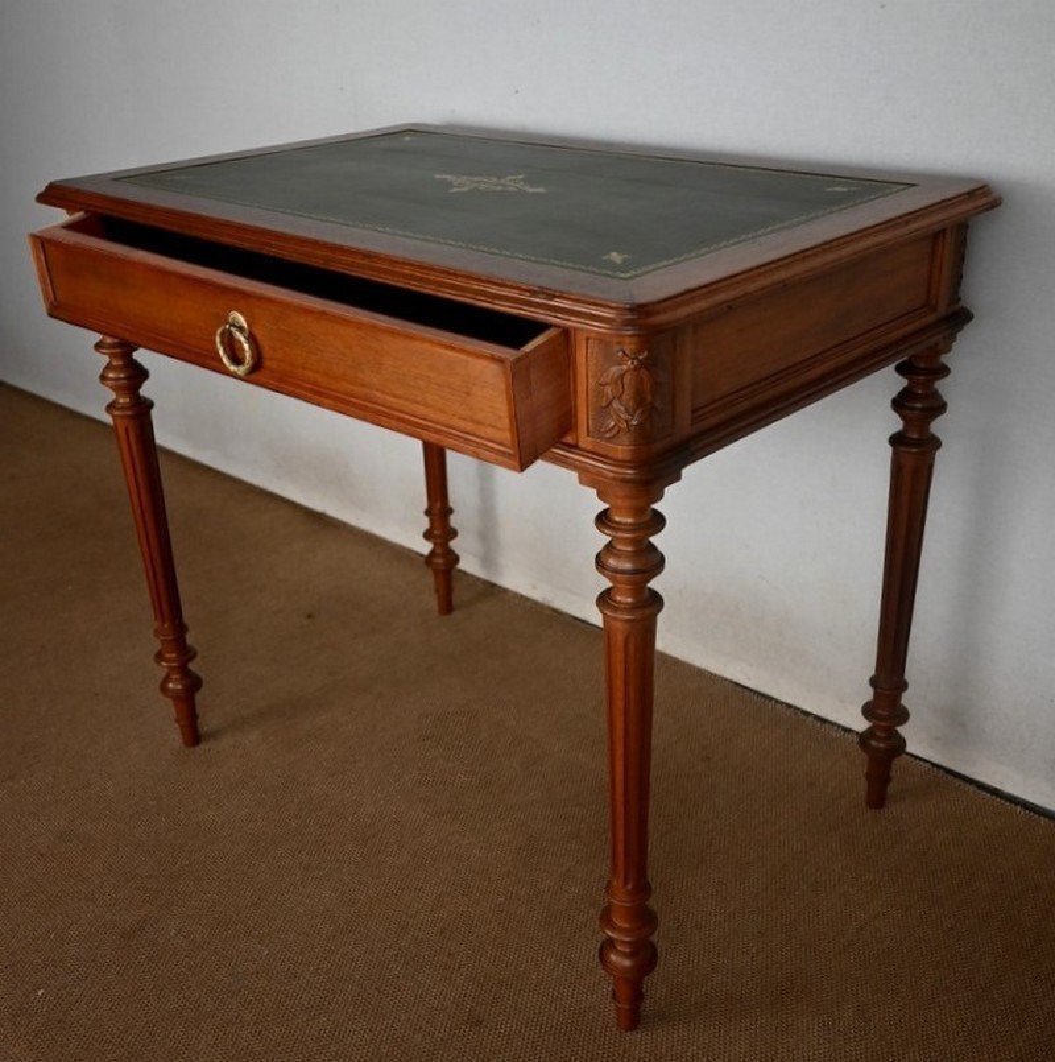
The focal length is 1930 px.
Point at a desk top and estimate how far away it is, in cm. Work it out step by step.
Pixel: (508, 213)
Opposite edges: (46, 199), (983, 206)
Span in pixels = sqrt((983 - 46)^2 + (206 - 199)^2) = 937 px
Physical span ≈ 100.2 cm
Depth = focal length * physical span / span in pixels = 1930 * 100.2 / 937 = 206.4 cm
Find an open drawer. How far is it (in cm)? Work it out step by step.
Pixel: (315, 334)
Opposite edges: (34, 251), (569, 409)
Span in pixels = sqrt((569 - 34)^2 + (409 - 251)^2) = 558 px
Physical span ≈ 57.1 cm
Depth = focal length * physical span / span in pixels = 1930 * 57.1 / 558 = 197.5 cm
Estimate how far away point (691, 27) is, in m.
2.33
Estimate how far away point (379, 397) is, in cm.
191.3
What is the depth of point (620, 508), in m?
1.81
